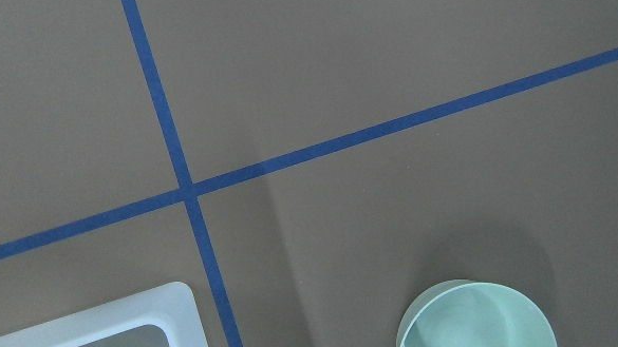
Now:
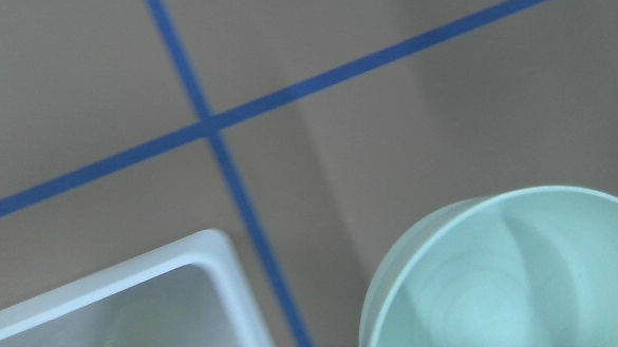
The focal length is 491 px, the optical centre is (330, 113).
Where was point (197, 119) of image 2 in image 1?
[178, 186]
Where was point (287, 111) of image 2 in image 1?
[257, 184]
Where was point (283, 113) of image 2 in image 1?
[253, 185]
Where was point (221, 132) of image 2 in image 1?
[199, 198]
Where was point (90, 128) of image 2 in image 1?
[85, 186]
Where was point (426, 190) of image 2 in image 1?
[373, 263]
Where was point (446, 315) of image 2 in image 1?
out of view
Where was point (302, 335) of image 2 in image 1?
out of view
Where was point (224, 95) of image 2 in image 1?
[203, 166]
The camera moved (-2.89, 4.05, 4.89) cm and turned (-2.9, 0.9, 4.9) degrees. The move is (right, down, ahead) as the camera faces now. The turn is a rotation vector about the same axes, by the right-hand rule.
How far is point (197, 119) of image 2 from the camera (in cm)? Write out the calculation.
Match in image 1: (178, 186)
Lens distortion: small
Without the rotation = (178, 186) rotated by (2.9, -0.9, -4.9) degrees = (176, 174)
Parallax in y = 174 - 119 = 55 px
Pixels from centre = 174 - 113 = 61 px
Depth = (focal length * move down - pixels from centre * move ahead) / parallax = (491 * 4.05 - 61 * 4.89) / 55 = (1988.55 - 298.29) / 55 = 1690.26 / 55 = 30.7 cm
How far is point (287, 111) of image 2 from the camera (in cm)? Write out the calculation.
Match in image 1: (257, 184)
Lens distortion: small
Without the rotation = (257, 184) rotated by (2.9, -0.9, -4.9) degrees = (255, 165)
Parallax in y = 165 - 111 = 54 px
Pixels from centre = 165 - 113 = 52 px
Depth = (focal length * move down - pixels from centre * move ahead) / parallax = (491 * 4.05 - 52 * 4.89) / 54 = (1988.55 - 254.28) / 54 = 1734.27 / 54 = 32.1 cm
